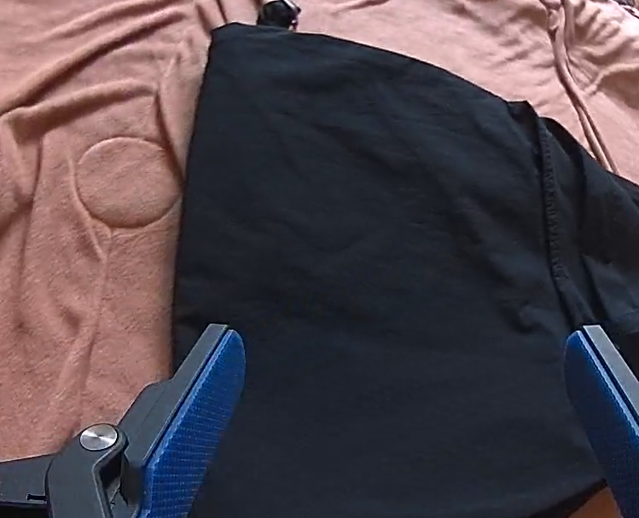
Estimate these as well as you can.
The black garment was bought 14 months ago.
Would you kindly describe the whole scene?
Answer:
A piece of black fabric, apparently a garment, lies spread over a wrinkled pinkish-brown cloth. Two gripper fingers with blue textured pads reach in from the lower left and lower right. A small dark object is partly visible at the top edge.
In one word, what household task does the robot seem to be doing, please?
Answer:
Folding
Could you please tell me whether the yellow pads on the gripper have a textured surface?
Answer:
The gripper's pads are actually blue, and they do have a textured surface.
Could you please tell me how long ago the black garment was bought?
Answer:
The black garment was bought 14 months ago.
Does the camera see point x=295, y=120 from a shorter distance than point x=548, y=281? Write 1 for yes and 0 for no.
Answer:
1
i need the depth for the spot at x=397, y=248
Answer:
~26.8 centimeters
